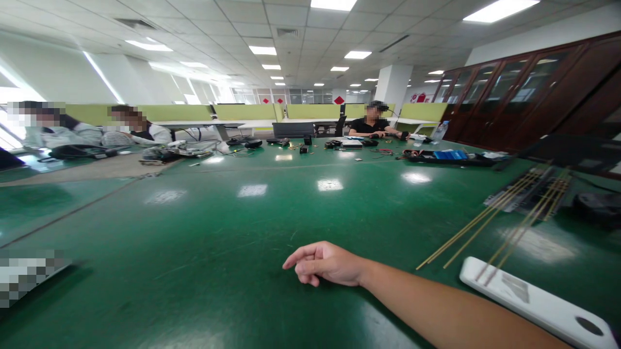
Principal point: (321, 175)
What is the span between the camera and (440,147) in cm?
123.5

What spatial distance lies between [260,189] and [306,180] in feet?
0.639

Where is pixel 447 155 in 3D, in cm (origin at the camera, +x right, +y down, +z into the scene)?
(71.9, -15.2, 86.1)

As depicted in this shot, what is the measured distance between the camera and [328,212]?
463 millimetres

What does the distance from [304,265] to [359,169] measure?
649mm

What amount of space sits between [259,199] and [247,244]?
0.666 feet

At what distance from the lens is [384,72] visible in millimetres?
4765

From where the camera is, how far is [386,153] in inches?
40.04

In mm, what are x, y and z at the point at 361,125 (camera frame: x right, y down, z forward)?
(465, -796, 1796)

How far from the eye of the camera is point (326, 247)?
10.90 inches

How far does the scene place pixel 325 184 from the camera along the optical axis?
63.1 cm

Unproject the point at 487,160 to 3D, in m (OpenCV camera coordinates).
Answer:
(0.921, -0.108, 0.839)

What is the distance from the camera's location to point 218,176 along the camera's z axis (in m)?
0.711

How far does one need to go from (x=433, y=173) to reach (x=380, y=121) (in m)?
1.252

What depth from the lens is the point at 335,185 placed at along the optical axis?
624 mm

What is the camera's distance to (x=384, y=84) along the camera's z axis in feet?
16.822

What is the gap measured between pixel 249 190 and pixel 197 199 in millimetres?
172

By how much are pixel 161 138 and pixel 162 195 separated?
5.639 feet
